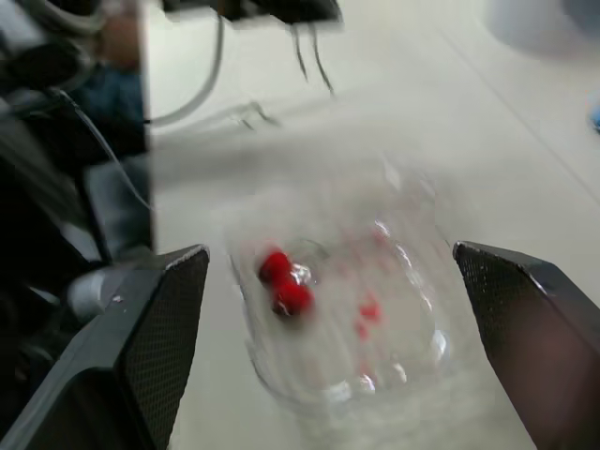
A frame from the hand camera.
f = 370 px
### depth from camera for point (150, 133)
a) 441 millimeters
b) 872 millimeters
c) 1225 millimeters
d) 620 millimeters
a) 441 millimeters

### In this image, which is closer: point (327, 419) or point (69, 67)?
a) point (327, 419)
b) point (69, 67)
a) point (327, 419)

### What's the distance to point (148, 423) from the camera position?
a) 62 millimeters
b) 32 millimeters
a) 62 millimeters

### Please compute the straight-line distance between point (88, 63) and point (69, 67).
18 millimeters.

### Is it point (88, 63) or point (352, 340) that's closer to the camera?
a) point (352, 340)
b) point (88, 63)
a) point (352, 340)

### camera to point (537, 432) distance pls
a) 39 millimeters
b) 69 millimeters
b) 69 millimeters

